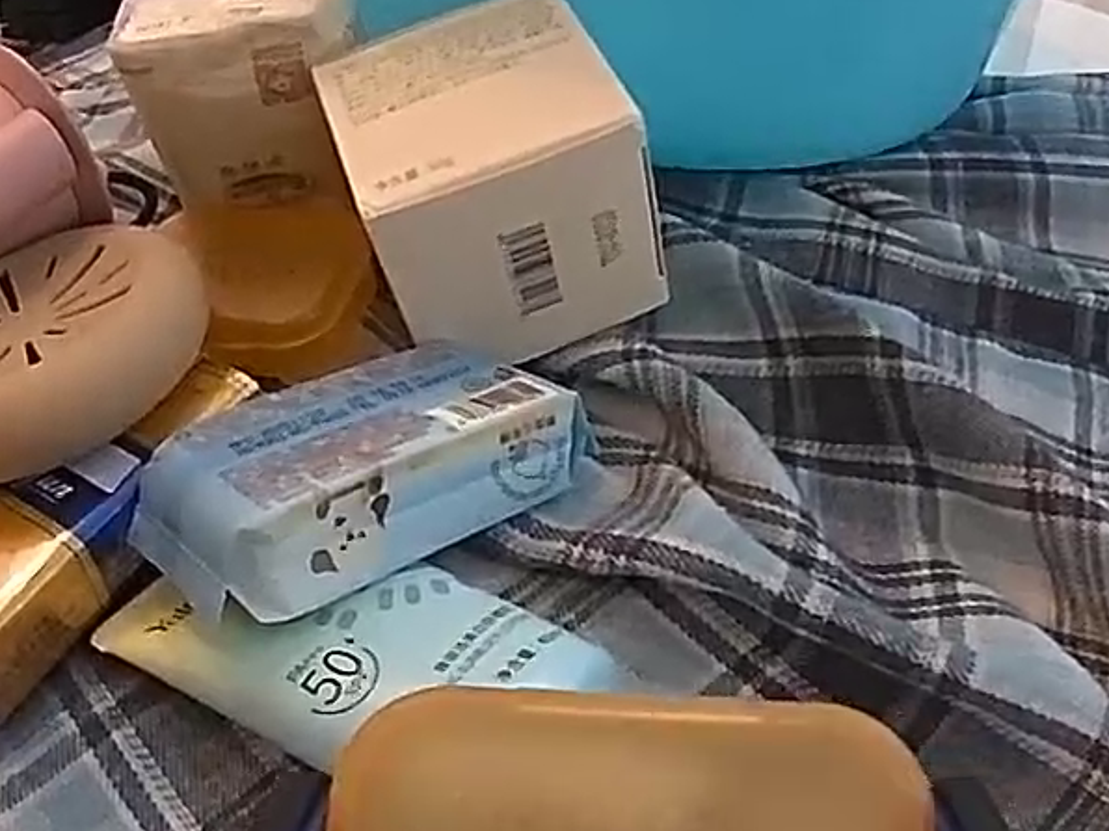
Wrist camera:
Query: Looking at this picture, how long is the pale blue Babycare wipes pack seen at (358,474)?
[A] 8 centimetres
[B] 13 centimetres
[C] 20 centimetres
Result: A
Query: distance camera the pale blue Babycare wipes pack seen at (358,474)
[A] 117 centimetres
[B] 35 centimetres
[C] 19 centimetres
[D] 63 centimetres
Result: C
